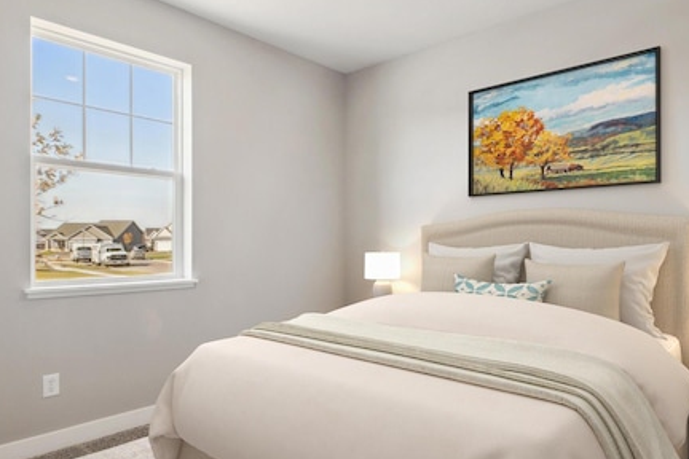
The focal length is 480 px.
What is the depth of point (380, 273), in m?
3.730
